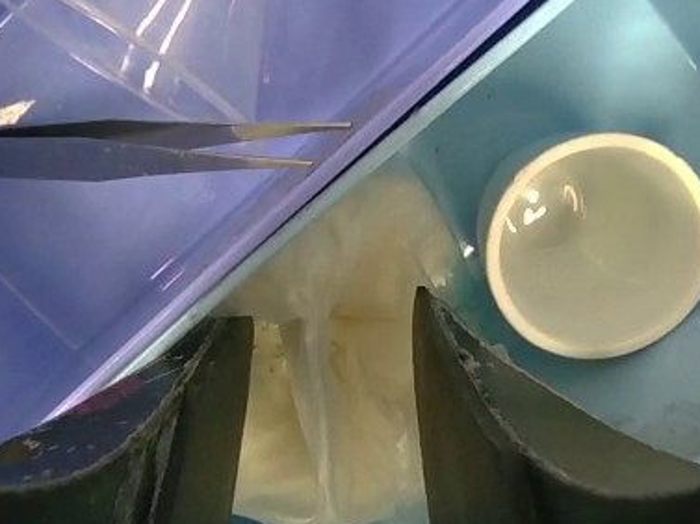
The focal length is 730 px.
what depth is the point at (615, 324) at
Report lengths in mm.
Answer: 145 mm
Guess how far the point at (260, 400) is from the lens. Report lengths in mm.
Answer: 157 mm
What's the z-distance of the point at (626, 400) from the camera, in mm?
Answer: 141 mm
